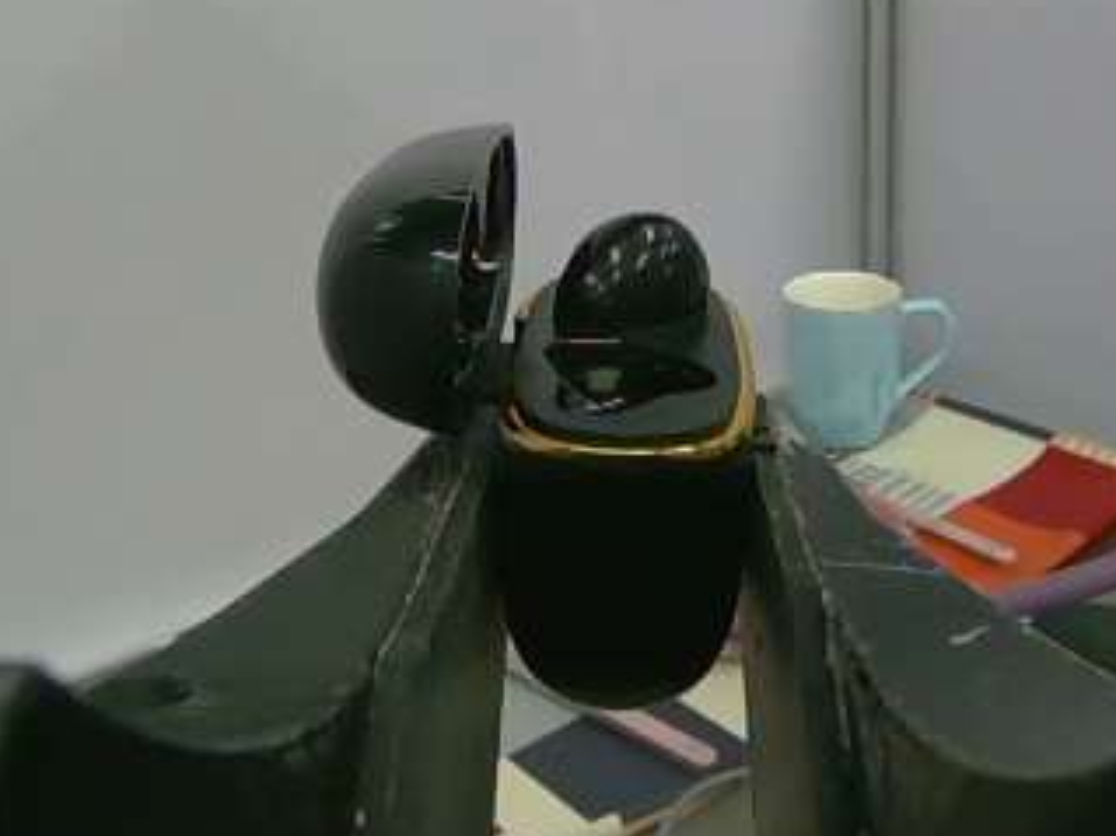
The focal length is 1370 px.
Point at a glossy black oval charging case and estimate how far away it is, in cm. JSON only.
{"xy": [617, 505], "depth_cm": 12.1}
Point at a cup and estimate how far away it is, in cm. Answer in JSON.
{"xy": [844, 313], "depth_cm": 92.2}
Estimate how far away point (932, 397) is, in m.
1.027
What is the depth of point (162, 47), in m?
0.743
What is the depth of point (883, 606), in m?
0.090
